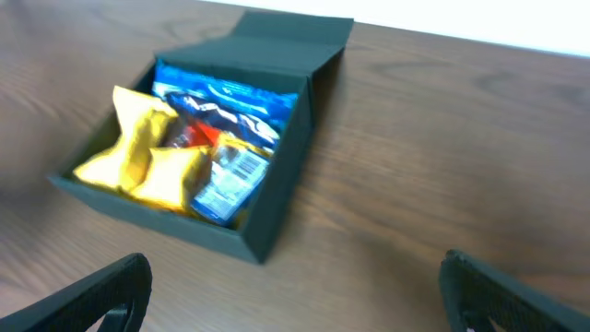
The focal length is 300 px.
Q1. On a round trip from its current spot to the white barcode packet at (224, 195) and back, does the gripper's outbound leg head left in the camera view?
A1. yes

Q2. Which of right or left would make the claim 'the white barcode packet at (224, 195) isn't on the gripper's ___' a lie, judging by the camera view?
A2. left

